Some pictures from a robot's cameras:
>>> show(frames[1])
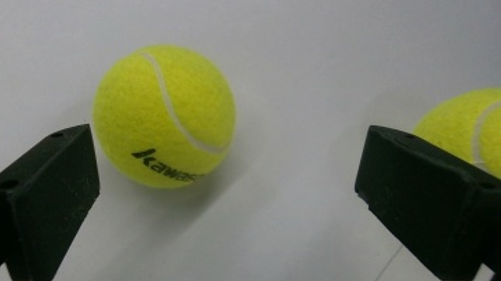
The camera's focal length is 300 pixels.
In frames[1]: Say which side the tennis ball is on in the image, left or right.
left
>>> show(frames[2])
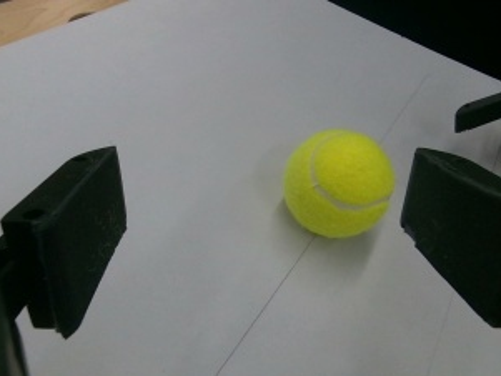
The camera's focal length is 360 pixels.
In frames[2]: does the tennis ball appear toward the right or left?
right
